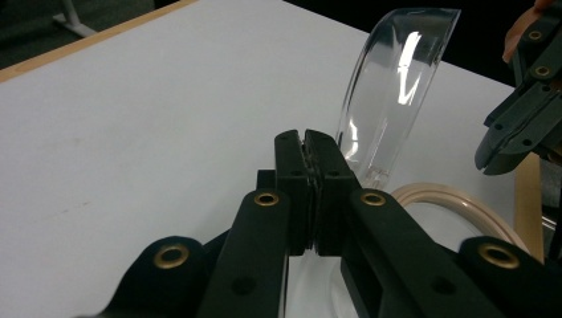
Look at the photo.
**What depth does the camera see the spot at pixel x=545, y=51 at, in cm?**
13.8 centimeters

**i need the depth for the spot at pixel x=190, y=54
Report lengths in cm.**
37.7 centimeters

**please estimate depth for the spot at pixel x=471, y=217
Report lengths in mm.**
161 millimeters

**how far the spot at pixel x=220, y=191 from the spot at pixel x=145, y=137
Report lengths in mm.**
96 millimeters

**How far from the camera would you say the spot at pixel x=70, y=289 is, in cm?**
18.5 centimeters

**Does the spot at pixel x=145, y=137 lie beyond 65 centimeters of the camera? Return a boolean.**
false

